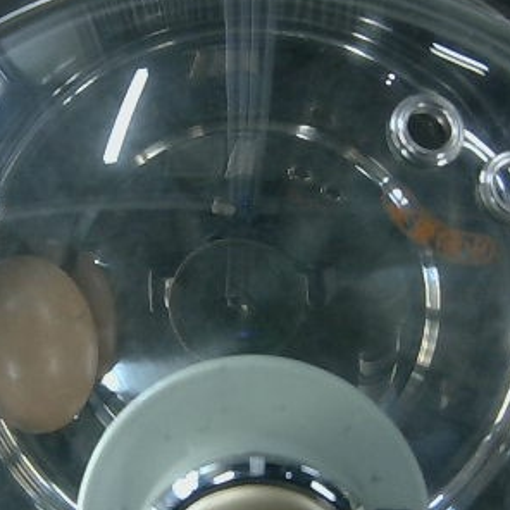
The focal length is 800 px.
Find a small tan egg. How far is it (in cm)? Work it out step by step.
Position in the image: (31, 336)
Edge pixels: (31, 257), (31, 431)
Size in the image = 431 - 257 = 174 px
Real size ≈ 5.7 cm
Depth = focal length * real size / size in the image = 800 * 5.7 / 174 = 26.2 cm
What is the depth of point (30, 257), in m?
0.258
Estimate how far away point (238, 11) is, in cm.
20.8
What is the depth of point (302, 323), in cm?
28.0
